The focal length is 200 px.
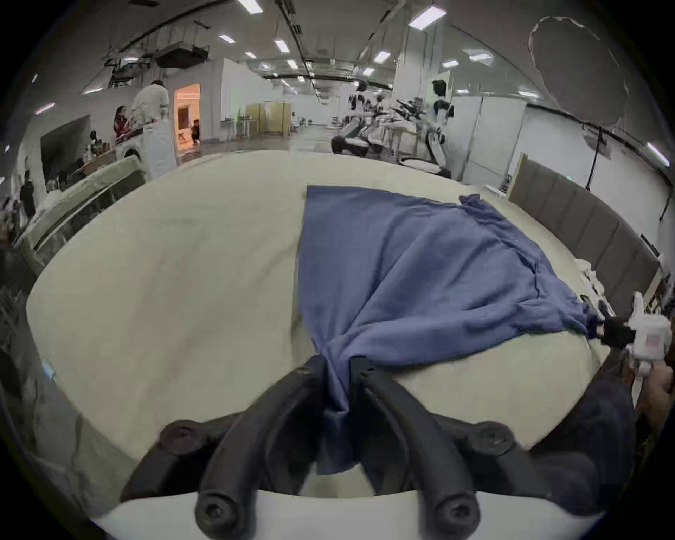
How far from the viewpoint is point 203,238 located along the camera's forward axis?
0.25m

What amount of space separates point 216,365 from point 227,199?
1.167ft

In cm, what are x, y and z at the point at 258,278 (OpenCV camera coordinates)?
(-8.7, 0.9, 20.7)

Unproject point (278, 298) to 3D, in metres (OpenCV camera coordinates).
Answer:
(-0.058, 0.027, 0.191)

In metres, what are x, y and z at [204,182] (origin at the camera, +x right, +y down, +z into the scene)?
(-0.388, -0.258, 0.462)

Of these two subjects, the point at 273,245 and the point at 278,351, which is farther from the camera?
the point at 273,245

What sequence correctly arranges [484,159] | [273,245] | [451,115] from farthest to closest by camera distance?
[484,159], [451,115], [273,245]

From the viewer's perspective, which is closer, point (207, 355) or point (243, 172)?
point (207, 355)

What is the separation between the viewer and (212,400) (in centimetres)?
10.7

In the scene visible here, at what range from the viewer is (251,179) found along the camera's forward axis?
18.63 inches

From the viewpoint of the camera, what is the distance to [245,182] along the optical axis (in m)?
0.46

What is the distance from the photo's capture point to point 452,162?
3.02 metres

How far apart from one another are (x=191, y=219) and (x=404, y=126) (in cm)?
395.8

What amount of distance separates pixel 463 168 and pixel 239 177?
3696 mm

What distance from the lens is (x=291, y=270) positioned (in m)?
0.22

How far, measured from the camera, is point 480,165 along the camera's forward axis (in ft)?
7.66

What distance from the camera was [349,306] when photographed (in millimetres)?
185

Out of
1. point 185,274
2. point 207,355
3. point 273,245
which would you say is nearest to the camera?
point 207,355

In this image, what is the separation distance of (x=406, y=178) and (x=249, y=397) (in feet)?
2.62

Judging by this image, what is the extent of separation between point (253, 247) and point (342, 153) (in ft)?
12.35

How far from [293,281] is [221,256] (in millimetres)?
107

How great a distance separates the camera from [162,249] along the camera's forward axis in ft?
0.73

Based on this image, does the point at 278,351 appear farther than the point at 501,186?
No
